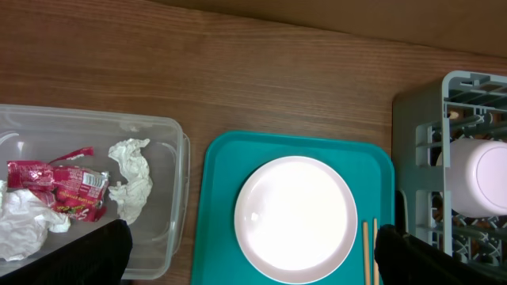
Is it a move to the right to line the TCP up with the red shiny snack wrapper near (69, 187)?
no

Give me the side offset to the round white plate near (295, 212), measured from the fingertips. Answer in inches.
2.5 inches to the right

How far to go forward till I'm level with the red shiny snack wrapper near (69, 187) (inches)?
8.9 inches

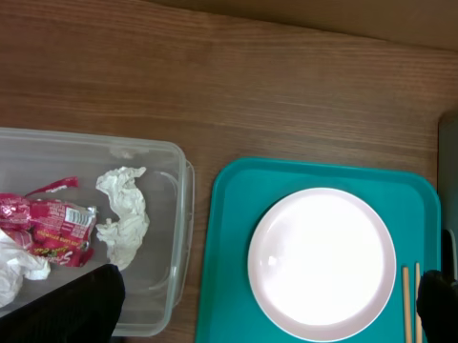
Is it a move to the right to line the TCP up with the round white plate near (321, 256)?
yes

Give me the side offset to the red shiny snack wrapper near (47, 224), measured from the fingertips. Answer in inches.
10.5 inches to the left

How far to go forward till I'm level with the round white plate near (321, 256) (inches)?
9.5 inches

